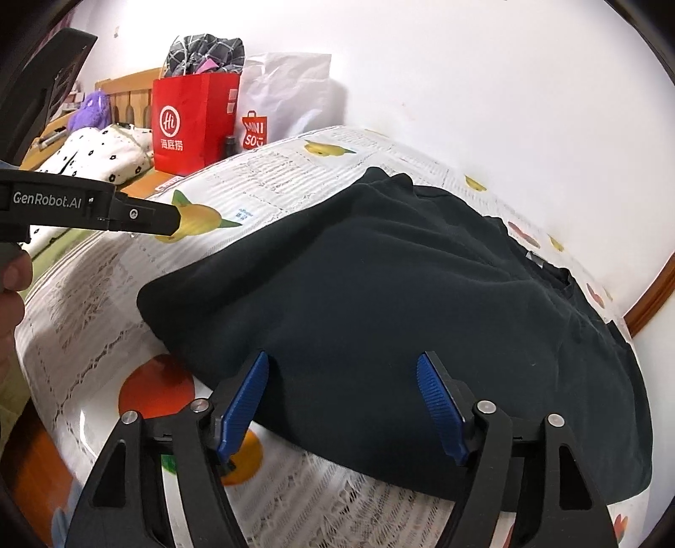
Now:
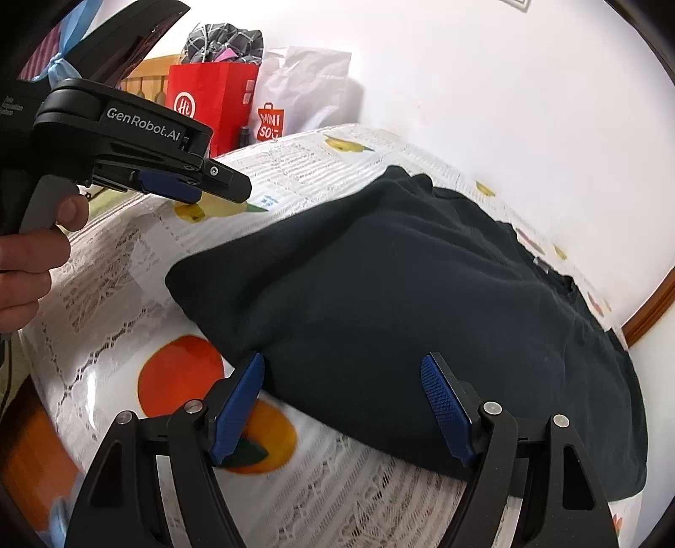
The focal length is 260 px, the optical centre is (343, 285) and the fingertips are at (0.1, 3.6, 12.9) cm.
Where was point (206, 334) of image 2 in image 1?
[178, 353]
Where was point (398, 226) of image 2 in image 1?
[371, 232]
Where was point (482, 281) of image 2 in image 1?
[461, 286]
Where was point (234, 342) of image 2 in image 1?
[210, 357]
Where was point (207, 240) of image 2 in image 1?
[181, 260]
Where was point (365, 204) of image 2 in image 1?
[333, 213]
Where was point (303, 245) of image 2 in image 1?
[265, 261]
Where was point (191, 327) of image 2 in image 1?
[163, 347]
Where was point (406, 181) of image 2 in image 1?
[382, 183]
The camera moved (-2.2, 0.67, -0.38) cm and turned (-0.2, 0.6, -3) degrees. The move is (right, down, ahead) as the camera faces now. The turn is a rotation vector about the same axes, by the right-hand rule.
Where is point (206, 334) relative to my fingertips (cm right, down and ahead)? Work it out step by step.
Same point in image 1: (178, 353)
Lens distortion: too large to triangulate
Depth by eye ≈ 11.6 cm
Right of the camera ≈ -6.8 cm
Down from the camera ≈ 2.5 cm
From the fingertips = (right, down, depth) - fingertips = (-6.8, 2.5, 11.6) - (0.1, 3.6, 12.9) = (-6.9, -1.1, -1.3) cm
Would the fingertips close on that exact spot? no
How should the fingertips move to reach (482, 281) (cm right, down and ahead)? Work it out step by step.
Same point in image 1: (461, 286)
Lens distortion: too large to triangulate
Depth by eye ≈ 17.4 cm
Right of the camera ≈ 10.4 cm
Down from the camera ≈ -0.3 cm
From the fingertips = (right, down, depth) - fingertips = (10.4, -0.3, 17.4) - (0.1, 3.6, 12.9) = (10.3, -3.9, 4.5) cm
Would the fingertips close on that exact spot? no
